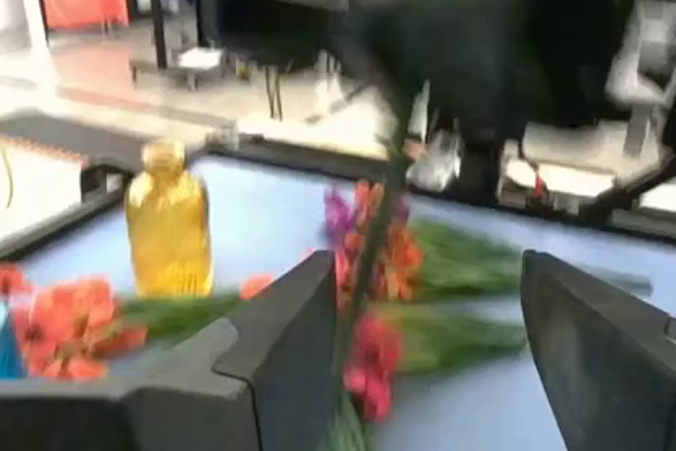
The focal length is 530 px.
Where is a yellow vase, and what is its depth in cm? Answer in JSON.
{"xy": [169, 201], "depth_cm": 40.2}
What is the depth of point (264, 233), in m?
0.549
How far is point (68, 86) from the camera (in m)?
3.915
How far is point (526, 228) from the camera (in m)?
0.591
